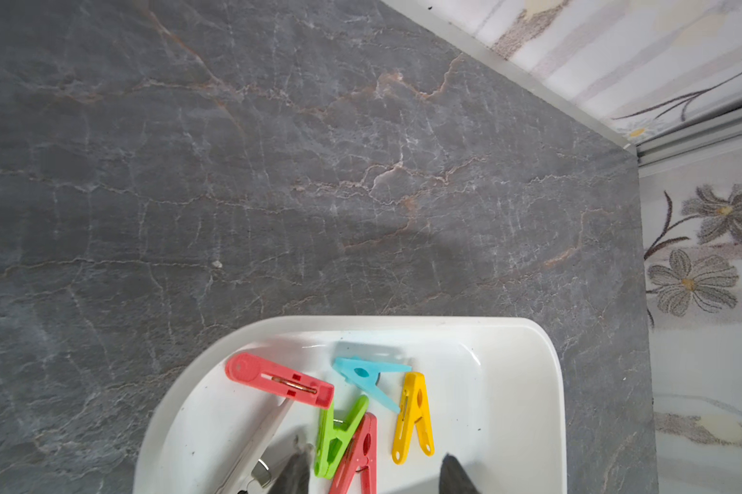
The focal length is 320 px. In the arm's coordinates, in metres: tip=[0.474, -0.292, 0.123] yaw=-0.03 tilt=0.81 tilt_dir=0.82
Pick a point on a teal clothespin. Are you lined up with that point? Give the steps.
Teal clothespin: pixel (358, 371)
Going straight down, the gripper lands at: (268, 400)
Gap right in the picture ≈ 0.054 m
Gap up in the picture ≈ 0.011 m
Picture right, in the arm's axes = (cos(yaw), sin(yaw)) = (cos(-0.03), sin(-0.03)) = (1.000, -0.030)
Picture up, in the arm's axes = (-sin(yaw), cos(yaw)) = (0.030, 1.000)
Move = gap right × picture right + gap up × picture up = 0.054 × (1.000, -0.030) + 0.011 × (0.030, 1.000) = (0.054, 0.009) m
New position = tip + move = (0.474, -0.292) + (0.054, 0.009) = (0.528, -0.283) m
Length of the move = √(0.054² + 0.009²) = 0.055 m
Lined up (within 0.02 m)? 0.055 ≥ 0.02, so no
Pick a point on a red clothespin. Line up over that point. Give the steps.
Red clothespin: pixel (249, 369)
Going straight down, the gripper lands at: (268, 400)
Gap right in the picture ≈ -0.017 m
Gap up in the picture ≈ 0.020 m
Picture right, in the arm's axes = (cos(yaw), sin(yaw)) = (cos(-0.03), sin(-0.03)) = (1.000, -0.030)
Picture up, in the arm's axes = (-sin(yaw), cos(yaw)) = (0.030, 1.000)
Move = gap right × picture right + gap up × picture up = -0.017 × (1.000, -0.030) + 0.020 × (0.030, 1.000) = (-0.016, 0.021) m
New position = tip + move = (0.474, -0.292) + (-0.016, 0.021) = (0.458, -0.271) m
Length of the move = √((-0.016)² + 0.021²) = 0.026 m
Lined up to begin with (within 0.02 m)? 0.026 ≥ 0.02, so no
